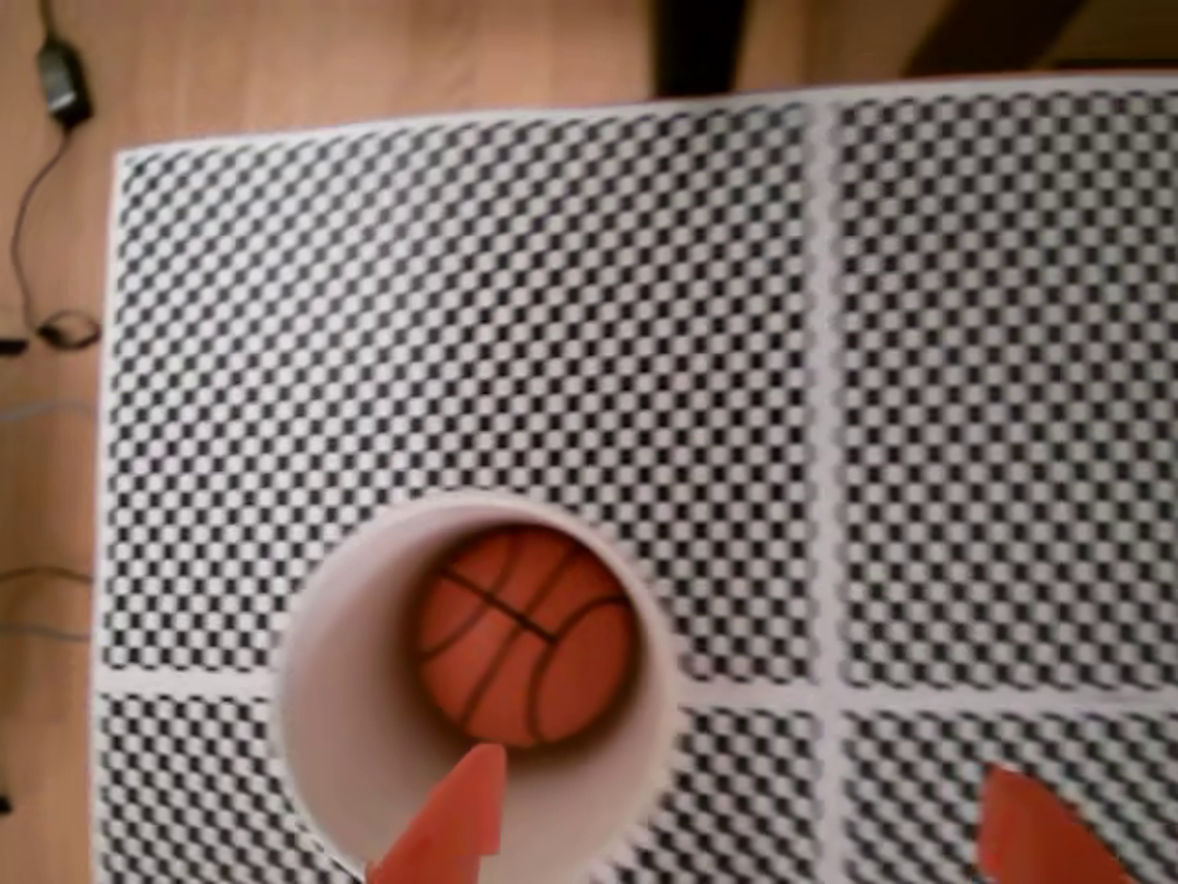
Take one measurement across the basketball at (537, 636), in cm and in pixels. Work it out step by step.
True span ≈ 7.9 cm
Opposite edges: (416, 636), (635, 636)
Span in pixels = 635 − 416 = 219 px
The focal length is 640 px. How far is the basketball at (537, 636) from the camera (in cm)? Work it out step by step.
Depth = focal length × true span ÷ span in pixels = 640 × 7.9 ÷ 219 = 23.1 cm
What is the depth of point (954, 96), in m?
0.23
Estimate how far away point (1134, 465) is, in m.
0.23
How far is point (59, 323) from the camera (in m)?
0.82
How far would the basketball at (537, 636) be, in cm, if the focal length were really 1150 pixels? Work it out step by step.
Depth = focal length × true span ÷ span in pixels = 1150 × 7.9 ÷ 219 = 41.5 cm
